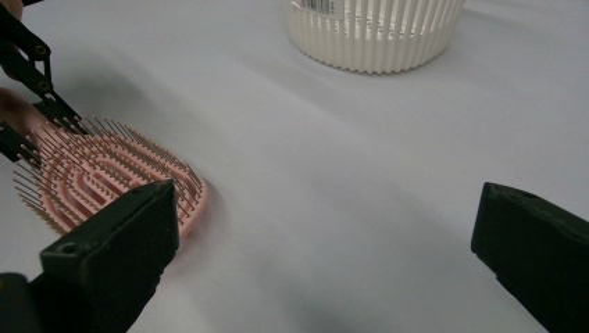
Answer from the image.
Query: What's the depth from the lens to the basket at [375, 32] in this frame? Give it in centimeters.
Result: Approx. 20.8 cm.
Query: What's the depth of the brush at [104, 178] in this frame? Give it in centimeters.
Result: Approx. 18.6 cm.
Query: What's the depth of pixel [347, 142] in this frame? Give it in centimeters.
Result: Approx. 19.9 cm.
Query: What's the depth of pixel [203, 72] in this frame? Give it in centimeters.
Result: Approx. 27.1 cm.
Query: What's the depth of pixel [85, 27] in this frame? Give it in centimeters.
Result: Approx. 36.5 cm.
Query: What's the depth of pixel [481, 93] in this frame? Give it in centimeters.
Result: Approx. 21.3 cm.
